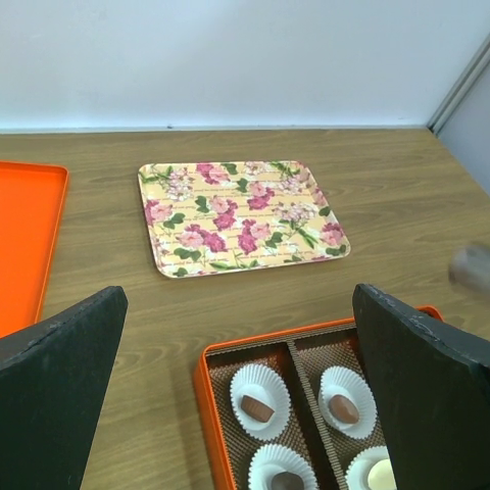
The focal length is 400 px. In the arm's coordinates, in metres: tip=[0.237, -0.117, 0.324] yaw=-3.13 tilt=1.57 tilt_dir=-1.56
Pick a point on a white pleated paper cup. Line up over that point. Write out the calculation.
White pleated paper cup: at (339, 380)
Going straight down, the gripper lands at: (170, 468)
Offset right in the picture ≈ 0.183 m
Offset up in the picture ≈ 0.095 m
Picture right, in the arm's axes = (cos(yaw), sin(yaw)) = (cos(-3.13), sin(-3.13)) = (-1.000, -0.012)
Picture up, in the arm's axes = (-sin(yaw), cos(yaw)) = (0.012, -1.000)
Move = offset right × picture right + offset up × picture up = 0.183 × (-1.000, -0.012) + 0.095 × (0.012, -1.000) = (-0.182, -0.097) m
Goal = tip + move = (0.237, -0.117) + (-0.182, -0.097) = (0.055, -0.214) m
Distance to move = √((-0.182)² + (-0.097)²) = 0.206 m
Lined up already (within 0.02 m)? 0.206 ≥ 0.02, so no
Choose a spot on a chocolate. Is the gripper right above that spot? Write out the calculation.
Chocolate: at (257, 410)
Going straight down, the gripper lands at: (170, 468)
Offset right in the picture ≈ 0.085 m
Offset up in the picture ≈ 0.055 m
Picture right, in the arm's axes = (cos(yaw), sin(yaw)) = (cos(-3.13), sin(-3.13)) = (-1.000, -0.012)
Picture up, in the arm's axes = (-sin(yaw), cos(yaw)) = (0.012, -1.000)
Move = offset right × picture right + offset up × picture up = 0.085 × (-1.000, -0.012) + 0.055 × (0.012, -1.000) = (-0.084, -0.056) m
Goal = tip + move = (0.237, -0.117) + (-0.084, -0.056) = (0.153, -0.173) m
Distance to move = √((-0.084)² + (-0.056)²) = 0.101 m
Lined up (within 0.02 m)? 0.101 ≥ 0.02, so no
